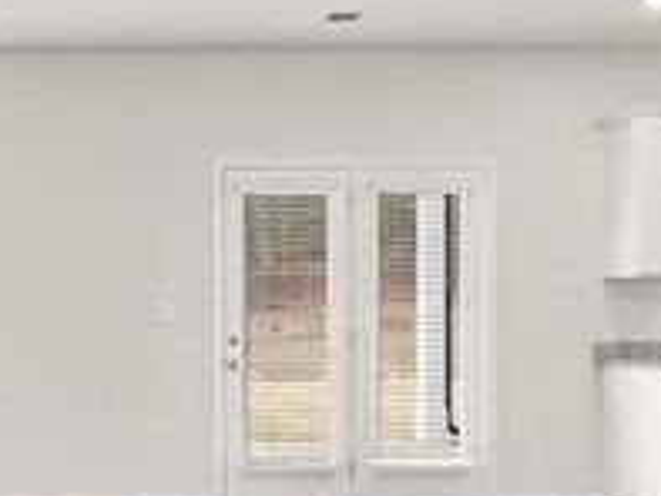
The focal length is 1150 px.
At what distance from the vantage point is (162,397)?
21.3 feet

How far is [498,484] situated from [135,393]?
2.12m

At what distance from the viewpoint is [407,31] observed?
250 inches

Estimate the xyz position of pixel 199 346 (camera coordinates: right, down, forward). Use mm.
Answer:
(-749, 565, 6555)

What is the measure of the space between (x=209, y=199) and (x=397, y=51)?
1361 millimetres

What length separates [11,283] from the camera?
6328 mm

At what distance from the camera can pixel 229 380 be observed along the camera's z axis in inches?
259

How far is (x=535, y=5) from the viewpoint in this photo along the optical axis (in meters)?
5.88

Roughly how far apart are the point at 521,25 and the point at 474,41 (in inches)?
16.0

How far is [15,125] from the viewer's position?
6.37 m

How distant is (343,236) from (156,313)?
45.9 inches

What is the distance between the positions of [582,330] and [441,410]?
920 mm

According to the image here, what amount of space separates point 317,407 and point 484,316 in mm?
1084

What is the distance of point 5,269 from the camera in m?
6.32

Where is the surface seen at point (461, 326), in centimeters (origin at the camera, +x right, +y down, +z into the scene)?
(71, 46, 693)

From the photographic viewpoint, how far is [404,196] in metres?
6.88

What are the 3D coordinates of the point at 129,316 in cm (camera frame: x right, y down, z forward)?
(-114, 39, 647)

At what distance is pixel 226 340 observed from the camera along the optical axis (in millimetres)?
6591
